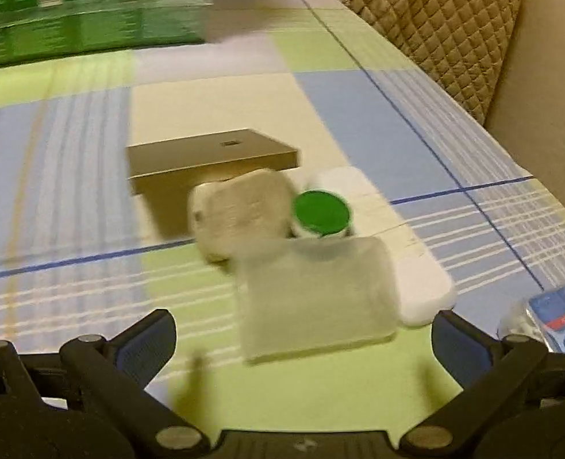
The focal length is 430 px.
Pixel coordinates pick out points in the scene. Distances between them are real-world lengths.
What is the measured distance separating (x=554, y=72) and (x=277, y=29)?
0.601 meters

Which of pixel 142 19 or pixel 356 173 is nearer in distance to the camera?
pixel 356 173

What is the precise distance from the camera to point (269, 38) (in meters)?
0.418

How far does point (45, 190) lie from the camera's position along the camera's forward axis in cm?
24.1

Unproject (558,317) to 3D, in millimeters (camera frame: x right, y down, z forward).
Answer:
(135, 45, 177)

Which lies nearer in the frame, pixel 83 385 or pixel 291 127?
pixel 83 385

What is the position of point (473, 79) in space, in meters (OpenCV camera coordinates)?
(0.362, -0.285, 0.726)

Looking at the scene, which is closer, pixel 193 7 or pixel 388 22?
pixel 193 7

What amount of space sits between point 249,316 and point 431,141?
22.3 cm

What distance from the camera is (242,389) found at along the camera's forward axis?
178 millimetres

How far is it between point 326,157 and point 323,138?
0.075 feet

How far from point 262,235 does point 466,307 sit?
0.389 ft

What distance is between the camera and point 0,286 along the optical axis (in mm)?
192

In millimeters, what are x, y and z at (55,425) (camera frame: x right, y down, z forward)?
(-38, 33, 59)

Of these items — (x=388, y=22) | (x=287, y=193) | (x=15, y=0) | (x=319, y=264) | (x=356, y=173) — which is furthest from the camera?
(x=388, y=22)

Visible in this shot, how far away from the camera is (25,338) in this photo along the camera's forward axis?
17.6cm

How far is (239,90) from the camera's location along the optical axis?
34.0cm

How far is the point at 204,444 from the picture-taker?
0.199ft

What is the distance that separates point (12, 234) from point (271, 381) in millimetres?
167

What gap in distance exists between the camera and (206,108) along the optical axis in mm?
317

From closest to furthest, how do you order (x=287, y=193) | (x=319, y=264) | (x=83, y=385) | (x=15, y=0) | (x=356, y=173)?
(x=83, y=385), (x=319, y=264), (x=287, y=193), (x=356, y=173), (x=15, y=0)

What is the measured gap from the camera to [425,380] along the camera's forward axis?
0.619ft

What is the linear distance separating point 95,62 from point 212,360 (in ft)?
0.996
